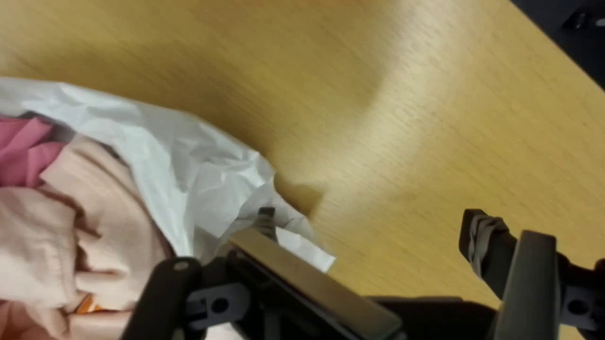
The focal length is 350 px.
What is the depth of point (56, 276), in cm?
18.9
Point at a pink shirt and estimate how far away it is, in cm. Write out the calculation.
Position in the image: (28, 151)
Opposite edges: (33, 116), (33, 187)
Size in the image = 187 - 116 = 71 px
Physical size ≈ 4.1 cm
Depth = focal length · physical size / size in the image = 350 · 4.1 / 71 = 20.2 cm
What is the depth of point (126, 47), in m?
0.213
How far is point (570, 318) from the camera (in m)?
0.080
